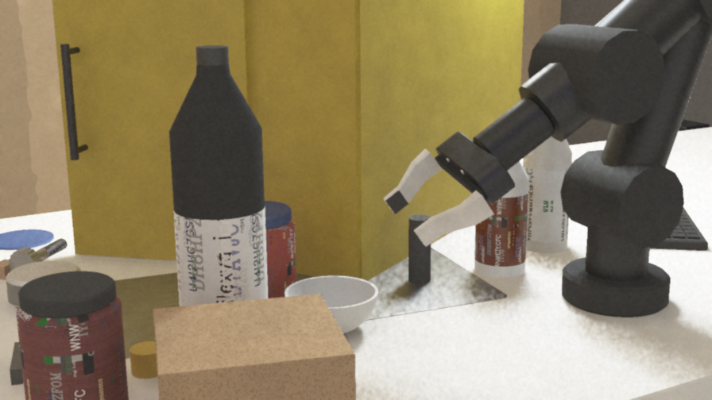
[INFO] front-most of the cap at (144, 360), the coaster at (25, 239): the cap
[INFO] sensor-to-cylinder at (418, 253) distance: 113.2 cm
[INFO] the spot at (101, 311)/the bottle at (547, 197) farther from lens: the bottle at (547, 197)
[INFO] spatial distance the bottle at (547, 197) to the cap at (144, 360): 59.9 cm
[INFO] camera depth of the spot at (1, 236): 134.6 cm
[INFO] the spot at (1, 236) ↔ the spot at (44, 248) distance: 17.1 cm
[INFO] sensor-to-spot at (44, 248) distance: 121.3 cm
